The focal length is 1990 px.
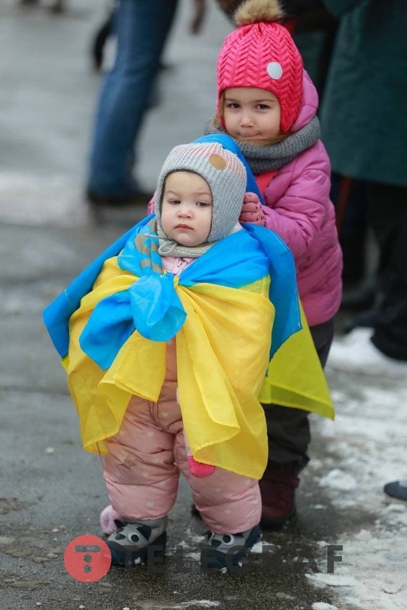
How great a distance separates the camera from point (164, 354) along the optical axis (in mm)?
5180

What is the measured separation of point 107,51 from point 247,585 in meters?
15.0

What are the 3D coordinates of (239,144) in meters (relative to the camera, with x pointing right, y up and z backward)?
(0.10, 0.46, -5.66)

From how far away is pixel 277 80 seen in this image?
18.3 feet

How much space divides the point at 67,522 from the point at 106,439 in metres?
0.65

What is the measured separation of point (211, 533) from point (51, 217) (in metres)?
6.73

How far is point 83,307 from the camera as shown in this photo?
5418 mm

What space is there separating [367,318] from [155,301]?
492 cm

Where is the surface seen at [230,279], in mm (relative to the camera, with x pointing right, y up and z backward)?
(69, 66, -5137)

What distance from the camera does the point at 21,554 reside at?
5633 millimetres

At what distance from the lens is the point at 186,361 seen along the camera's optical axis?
16.8 ft

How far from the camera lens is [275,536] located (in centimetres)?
617

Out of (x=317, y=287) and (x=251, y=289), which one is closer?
(x=251, y=289)

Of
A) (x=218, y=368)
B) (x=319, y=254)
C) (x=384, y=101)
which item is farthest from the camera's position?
(x=384, y=101)

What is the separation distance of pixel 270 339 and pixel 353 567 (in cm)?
93

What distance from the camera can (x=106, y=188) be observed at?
12555mm

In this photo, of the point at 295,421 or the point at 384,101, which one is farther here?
the point at 384,101

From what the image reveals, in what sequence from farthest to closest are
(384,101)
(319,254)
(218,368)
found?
1. (384,101)
2. (319,254)
3. (218,368)

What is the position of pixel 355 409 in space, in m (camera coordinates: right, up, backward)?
(0.62, -0.43, -8.12)

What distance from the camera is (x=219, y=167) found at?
5.14 meters

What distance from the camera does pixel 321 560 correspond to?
5863 mm

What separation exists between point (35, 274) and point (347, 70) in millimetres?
2324

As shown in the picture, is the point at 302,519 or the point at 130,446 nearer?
the point at 130,446
